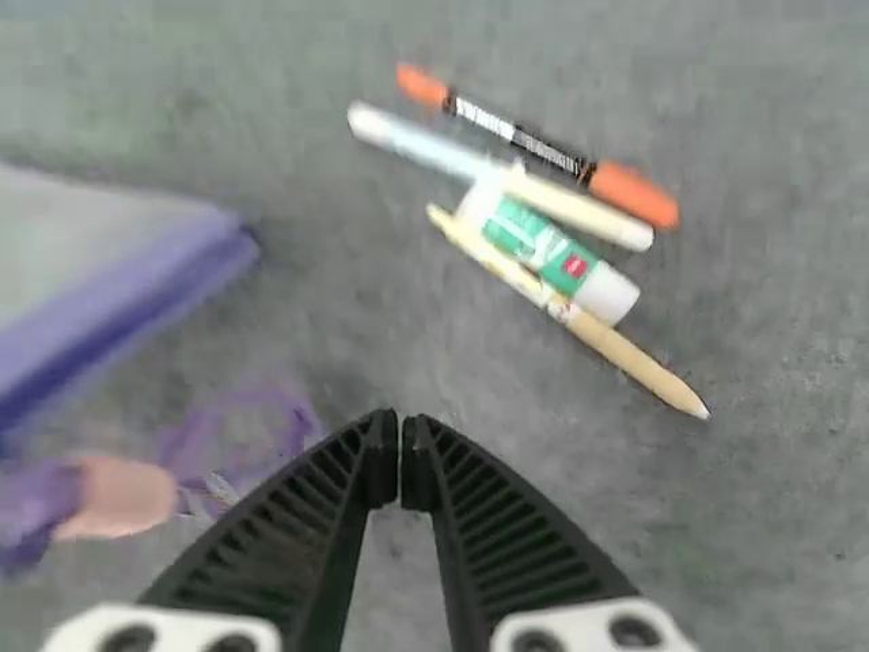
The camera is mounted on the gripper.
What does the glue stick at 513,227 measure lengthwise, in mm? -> ~83 mm
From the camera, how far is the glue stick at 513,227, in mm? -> ~253 mm
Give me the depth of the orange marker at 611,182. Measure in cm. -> ~26 cm
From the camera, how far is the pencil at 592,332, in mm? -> ~250 mm
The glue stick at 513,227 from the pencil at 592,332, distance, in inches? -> ~2 in
